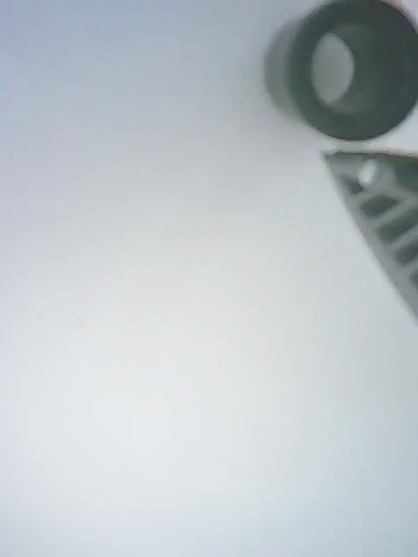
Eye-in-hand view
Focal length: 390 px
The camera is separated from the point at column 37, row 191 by 0.181 meters.
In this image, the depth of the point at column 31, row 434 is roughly 0.178 meters.
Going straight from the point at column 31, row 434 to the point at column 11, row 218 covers 0.098 meters.
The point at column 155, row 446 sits 0.177 meters from the camera.
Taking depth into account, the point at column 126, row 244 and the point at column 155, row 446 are 0.092 meters apart.
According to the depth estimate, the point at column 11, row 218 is 0.181 meters from the camera.
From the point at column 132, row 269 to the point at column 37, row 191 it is 0.056 meters.
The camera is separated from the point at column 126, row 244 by 0.180 meters.
